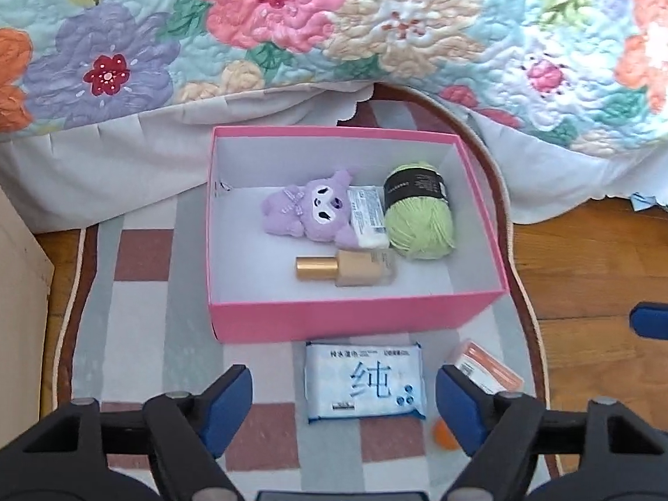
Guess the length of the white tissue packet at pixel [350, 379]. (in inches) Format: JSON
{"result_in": 4.7}
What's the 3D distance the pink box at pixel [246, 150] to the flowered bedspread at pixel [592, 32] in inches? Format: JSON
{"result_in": 15.0}
